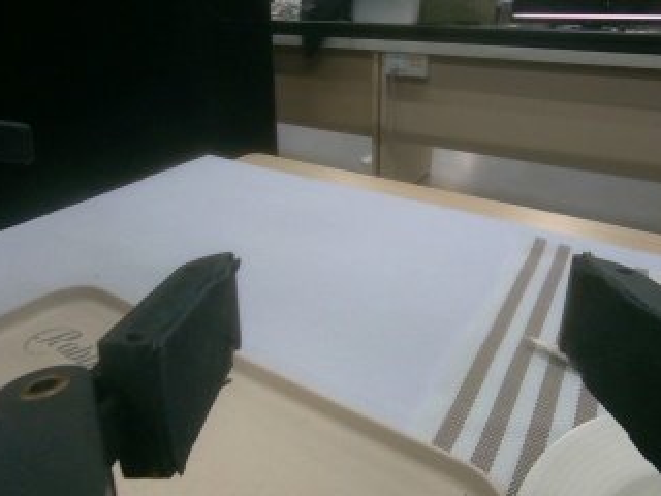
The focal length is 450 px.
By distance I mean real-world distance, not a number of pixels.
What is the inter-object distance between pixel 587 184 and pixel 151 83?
202.1cm

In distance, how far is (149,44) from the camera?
1065 millimetres

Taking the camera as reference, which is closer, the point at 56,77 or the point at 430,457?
the point at 430,457

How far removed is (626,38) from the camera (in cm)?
122.4

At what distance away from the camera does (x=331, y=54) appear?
1808 millimetres

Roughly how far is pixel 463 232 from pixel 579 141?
132.0cm

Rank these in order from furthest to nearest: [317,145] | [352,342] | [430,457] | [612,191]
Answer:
[317,145] → [612,191] → [352,342] → [430,457]

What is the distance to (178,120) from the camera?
118.9cm

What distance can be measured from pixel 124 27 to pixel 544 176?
2001 millimetres

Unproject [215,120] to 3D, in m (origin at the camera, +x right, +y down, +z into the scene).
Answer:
(-0.322, -0.360, 1.294)

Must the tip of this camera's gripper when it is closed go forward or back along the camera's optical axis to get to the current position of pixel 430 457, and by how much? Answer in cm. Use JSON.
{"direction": "forward", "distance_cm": 12.3}

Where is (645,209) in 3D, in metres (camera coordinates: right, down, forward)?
(1.518, -0.184, 2.059)

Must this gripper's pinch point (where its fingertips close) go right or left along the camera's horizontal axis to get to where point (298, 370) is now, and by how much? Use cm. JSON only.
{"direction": "left", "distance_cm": 3.7}

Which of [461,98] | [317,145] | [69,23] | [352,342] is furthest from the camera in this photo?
[317,145]

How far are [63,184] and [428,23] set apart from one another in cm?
134.2

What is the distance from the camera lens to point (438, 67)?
1.632 meters

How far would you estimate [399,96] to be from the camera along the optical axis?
1768mm

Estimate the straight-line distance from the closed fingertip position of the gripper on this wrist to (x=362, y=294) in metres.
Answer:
0.272

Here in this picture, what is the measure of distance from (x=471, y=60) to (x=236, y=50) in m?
0.823

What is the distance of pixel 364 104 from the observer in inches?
72.93

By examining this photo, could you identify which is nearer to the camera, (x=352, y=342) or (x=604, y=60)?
(x=352, y=342)

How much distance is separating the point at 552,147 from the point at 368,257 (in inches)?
55.76

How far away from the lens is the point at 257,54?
1.375 metres

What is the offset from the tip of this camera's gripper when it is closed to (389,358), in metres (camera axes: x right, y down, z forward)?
(0.026, 0.071, 0.202)

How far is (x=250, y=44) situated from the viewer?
4.403 feet

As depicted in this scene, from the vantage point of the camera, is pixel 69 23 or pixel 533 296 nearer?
pixel 533 296

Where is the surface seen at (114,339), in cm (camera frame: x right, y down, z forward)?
(-3.0, 1.3, 6.4)
